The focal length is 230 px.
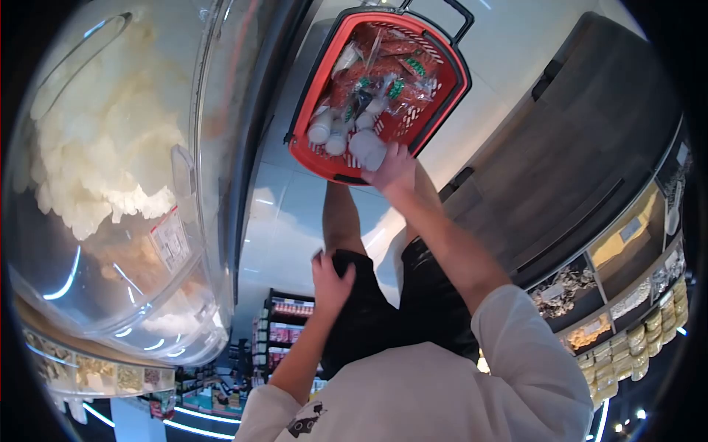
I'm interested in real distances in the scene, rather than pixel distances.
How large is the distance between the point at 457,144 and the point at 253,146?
2.969 ft

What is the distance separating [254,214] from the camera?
1264 millimetres

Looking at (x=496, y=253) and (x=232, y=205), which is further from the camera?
(x=496, y=253)

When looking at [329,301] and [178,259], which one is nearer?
[178,259]

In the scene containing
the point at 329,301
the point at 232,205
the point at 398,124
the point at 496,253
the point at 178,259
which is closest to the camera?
the point at 178,259

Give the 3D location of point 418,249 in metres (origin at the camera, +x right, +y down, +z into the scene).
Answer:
(0.158, 0.060, 0.531)

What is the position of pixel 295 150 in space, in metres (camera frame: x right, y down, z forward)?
(-0.148, -0.191, 0.544)

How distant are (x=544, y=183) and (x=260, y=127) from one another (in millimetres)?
1017

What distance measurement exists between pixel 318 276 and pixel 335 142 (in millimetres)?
384

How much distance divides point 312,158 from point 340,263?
300mm

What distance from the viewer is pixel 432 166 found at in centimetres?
109.6

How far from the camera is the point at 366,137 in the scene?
529 millimetres

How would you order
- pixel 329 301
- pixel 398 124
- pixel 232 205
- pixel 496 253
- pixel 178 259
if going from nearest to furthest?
pixel 178 259 < pixel 232 205 < pixel 329 301 < pixel 398 124 < pixel 496 253

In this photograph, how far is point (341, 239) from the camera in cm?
62.1

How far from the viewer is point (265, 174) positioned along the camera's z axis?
1.01 meters

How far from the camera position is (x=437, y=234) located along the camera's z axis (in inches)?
15.46

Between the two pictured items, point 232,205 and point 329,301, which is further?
point 329,301

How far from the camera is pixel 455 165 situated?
1.05m

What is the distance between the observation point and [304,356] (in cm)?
37.7

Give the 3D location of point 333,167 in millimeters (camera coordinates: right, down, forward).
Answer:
(-57, -166, 646)

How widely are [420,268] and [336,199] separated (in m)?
0.36

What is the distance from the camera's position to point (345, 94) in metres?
0.54

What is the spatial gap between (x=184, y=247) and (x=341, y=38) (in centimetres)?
45.0
